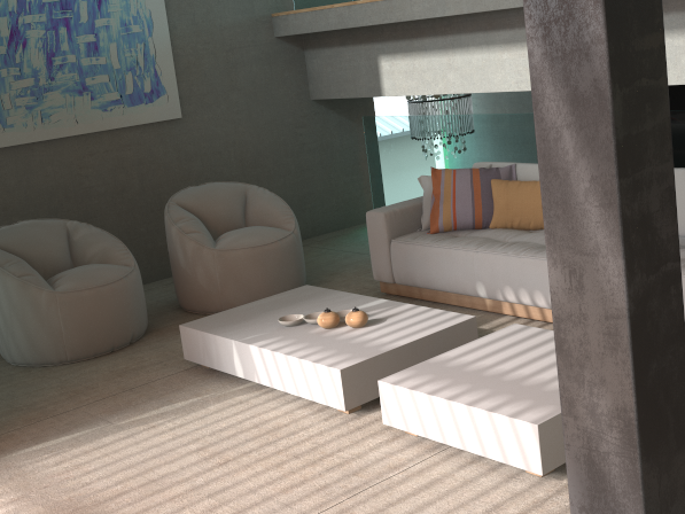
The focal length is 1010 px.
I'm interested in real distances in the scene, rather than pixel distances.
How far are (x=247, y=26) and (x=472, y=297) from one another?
11.4 feet

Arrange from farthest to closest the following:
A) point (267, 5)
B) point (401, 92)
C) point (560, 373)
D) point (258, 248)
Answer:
1. point (267, 5)
2. point (401, 92)
3. point (258, 248)
4. point (560, 373)

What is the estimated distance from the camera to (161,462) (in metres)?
4.52

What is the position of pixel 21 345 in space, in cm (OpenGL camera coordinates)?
(-190, -52, -615)

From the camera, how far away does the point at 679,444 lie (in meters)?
1.34

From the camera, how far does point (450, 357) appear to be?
4.60 m

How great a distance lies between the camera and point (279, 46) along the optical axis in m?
8.58

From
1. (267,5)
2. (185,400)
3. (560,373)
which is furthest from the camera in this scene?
(267,5)

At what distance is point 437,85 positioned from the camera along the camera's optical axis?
299 inches

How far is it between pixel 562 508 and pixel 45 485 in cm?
221

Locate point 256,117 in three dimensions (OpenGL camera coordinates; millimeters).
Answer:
(-720, 1172, -8498)

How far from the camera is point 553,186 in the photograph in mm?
1281

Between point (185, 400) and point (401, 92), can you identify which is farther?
point (401, 92)

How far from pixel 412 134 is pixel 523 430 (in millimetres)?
5170

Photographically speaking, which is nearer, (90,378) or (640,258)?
(640,258)

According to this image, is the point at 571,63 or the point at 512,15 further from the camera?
the point at 512,15

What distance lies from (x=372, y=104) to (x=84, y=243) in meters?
3.52

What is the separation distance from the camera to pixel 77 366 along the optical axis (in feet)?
20.0

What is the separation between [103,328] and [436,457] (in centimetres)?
273

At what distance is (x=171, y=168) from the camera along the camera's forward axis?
805cm

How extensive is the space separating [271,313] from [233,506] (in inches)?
72.4

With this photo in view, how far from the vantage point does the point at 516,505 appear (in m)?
3.69

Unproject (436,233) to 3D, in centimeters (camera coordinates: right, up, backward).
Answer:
(61, 15, -652)
